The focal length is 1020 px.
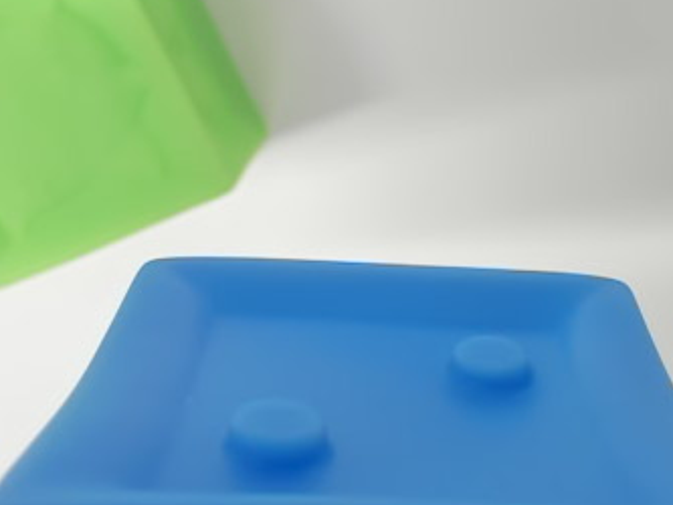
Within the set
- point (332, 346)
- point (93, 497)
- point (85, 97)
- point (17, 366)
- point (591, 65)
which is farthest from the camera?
point (17, 366)

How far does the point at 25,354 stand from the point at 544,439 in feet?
0.703

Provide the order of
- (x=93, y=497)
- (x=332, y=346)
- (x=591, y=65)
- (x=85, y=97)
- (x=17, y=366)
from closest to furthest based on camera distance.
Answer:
1. (x=93, y=497)
2. (x=332, y=346)
3. (x=85, y=97)
4. (x=591, y=65)
5. (x=17, y=366)

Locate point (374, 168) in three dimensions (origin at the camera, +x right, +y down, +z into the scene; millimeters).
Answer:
(9, -21, 250)

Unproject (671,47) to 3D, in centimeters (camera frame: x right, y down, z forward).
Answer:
(7.9, -4.8, 23.6)

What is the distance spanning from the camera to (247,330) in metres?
0.099

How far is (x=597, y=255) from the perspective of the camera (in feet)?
0.827

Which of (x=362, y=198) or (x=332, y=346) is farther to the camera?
(x=362, y=198)

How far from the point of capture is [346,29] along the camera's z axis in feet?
0.791

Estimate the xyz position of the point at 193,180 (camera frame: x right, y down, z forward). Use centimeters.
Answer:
(-2.8, -1.4, 20.2)

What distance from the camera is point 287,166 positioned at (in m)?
0.252

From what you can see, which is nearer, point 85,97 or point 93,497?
point 93,497

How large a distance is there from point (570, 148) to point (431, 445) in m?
0.178

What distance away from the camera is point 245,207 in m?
0.256

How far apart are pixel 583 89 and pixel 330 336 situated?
162 millimetres

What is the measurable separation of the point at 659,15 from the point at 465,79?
47 mm

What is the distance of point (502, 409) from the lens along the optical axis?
85 mm

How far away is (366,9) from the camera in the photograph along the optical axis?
0.240 metres

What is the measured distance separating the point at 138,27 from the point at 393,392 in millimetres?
127

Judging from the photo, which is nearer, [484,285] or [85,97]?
[484,285]

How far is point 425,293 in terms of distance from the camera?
0.338 ft

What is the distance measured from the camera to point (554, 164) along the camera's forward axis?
24.7cm
